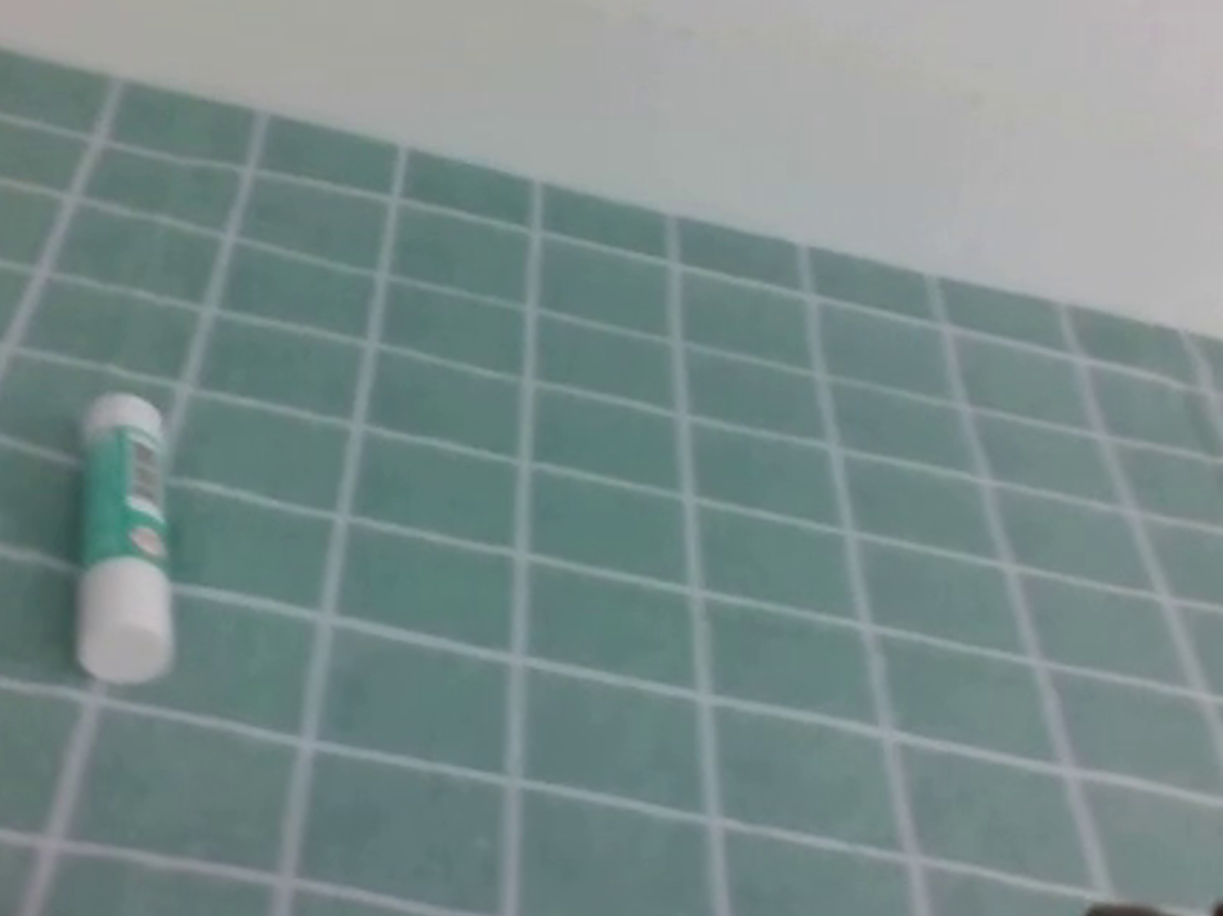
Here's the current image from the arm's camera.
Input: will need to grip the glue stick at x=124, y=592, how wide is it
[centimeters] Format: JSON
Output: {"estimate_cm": 1.9}
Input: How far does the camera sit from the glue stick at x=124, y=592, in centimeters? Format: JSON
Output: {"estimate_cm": 39.9}
